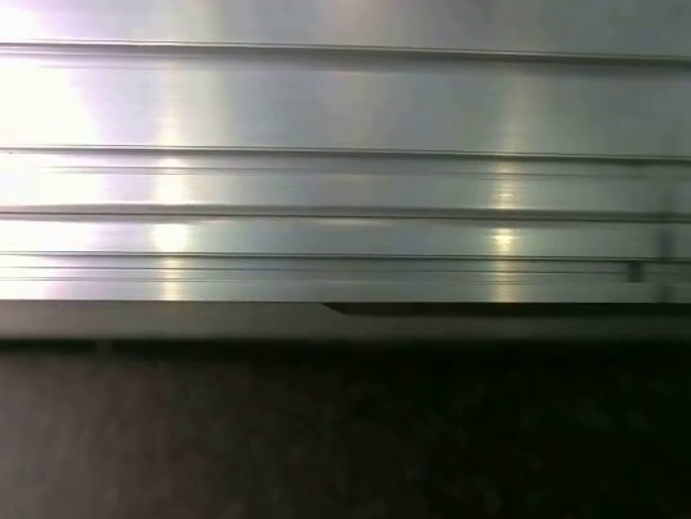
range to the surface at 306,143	19.8 centimeters
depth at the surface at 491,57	20.4 centimeters
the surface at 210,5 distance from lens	19.8 centimeters
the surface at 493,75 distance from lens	20.3 centimeters
